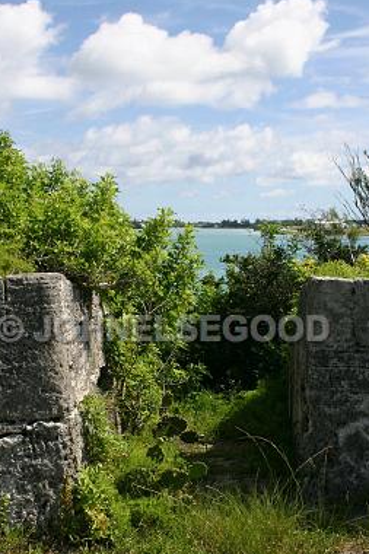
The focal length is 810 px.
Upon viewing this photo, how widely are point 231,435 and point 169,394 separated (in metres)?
0.87

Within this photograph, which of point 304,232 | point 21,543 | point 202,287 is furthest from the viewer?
point 304,232

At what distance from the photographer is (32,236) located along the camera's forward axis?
19.7 ft

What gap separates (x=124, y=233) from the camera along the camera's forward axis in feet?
22.7

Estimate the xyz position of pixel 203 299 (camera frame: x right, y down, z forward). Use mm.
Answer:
(213, 256, 9185)

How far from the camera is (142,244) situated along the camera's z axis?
7789 mm

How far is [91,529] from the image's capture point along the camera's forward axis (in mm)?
4889

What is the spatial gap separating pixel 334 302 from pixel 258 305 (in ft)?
11.8

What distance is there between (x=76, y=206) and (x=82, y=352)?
113 cm

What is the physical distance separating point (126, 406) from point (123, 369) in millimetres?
320

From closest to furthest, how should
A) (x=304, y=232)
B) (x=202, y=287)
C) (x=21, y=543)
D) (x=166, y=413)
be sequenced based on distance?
(x=21, y=543) < (x=166, y=413) < (x=202, y=287) < (x=304, y=232)

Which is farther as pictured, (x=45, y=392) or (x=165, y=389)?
(x=165, y=389)

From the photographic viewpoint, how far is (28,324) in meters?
4.96

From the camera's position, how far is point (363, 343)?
5560 mm

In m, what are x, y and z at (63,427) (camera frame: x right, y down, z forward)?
(-0.76, 0.94, 5.03)

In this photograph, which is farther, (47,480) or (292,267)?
(292,267)

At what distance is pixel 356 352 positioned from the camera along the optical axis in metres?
5.57

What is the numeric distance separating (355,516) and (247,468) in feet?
3.85

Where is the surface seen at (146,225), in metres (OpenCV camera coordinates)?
(-0.36, -0.49, 7.81)

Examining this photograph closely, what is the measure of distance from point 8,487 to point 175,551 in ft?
3.67

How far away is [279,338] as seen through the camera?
9.05 m

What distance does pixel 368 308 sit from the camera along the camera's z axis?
18.3 ft

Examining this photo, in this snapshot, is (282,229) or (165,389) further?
(282,229)
